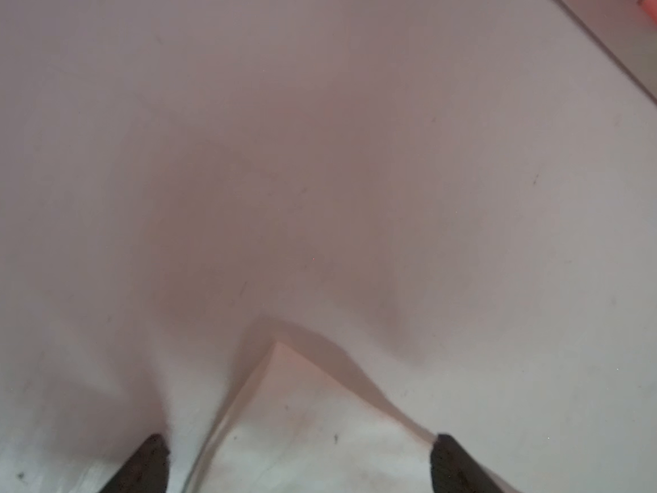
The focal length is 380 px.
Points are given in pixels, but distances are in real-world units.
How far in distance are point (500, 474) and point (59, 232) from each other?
0.152 meters

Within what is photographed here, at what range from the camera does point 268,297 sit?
0.101 meters

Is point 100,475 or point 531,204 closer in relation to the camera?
point 100,475

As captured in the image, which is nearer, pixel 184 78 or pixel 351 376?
pixel 184 78

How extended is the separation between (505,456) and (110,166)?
5.84 inches

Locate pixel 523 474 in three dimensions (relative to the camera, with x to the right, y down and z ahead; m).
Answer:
(0.068, 0.075, 0.140)

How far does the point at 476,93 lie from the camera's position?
11.4 cm

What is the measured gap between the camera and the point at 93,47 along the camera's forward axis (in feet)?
0.263

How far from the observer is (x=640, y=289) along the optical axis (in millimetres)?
148

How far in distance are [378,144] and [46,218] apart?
0.083 metres

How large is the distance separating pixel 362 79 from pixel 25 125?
80mm

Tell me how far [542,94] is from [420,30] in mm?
45

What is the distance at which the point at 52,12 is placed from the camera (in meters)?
0.077

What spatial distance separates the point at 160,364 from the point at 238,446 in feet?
0.101

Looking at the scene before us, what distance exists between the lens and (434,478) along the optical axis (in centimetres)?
9.7

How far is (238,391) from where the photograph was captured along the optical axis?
0.333 ft

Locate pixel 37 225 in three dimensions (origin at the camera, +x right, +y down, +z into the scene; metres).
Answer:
(-0.065, -0.004, 0.081)

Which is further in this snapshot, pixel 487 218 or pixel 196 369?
pixel 487 218

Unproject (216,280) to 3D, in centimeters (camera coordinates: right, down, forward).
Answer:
(-2.9, 0.8, 9.6)

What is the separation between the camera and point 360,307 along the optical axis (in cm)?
11.0

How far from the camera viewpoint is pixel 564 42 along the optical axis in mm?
122
